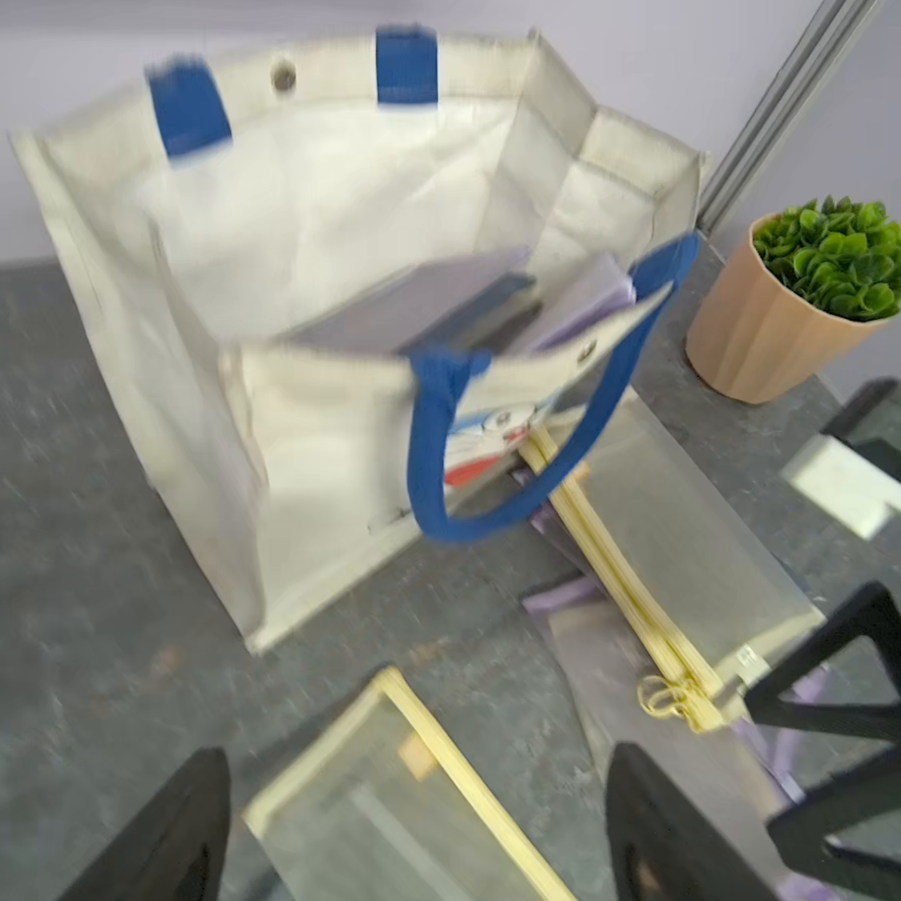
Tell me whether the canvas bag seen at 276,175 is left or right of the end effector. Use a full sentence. Horizontally, the canvas bag seen at 276,175 is offset from the gripper to the left.
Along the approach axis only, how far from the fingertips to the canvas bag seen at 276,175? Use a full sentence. Projected onto the approach axis, the distance from the fingertips to the canvas bag seen at 276,175 comes to 11.9 inches.
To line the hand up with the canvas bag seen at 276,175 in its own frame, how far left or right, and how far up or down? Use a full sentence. The in-plane displacement from the gripper axis to the canvas bag seen at 276,175 amounts to 2.9 inches to the left and 3.6 inches up.
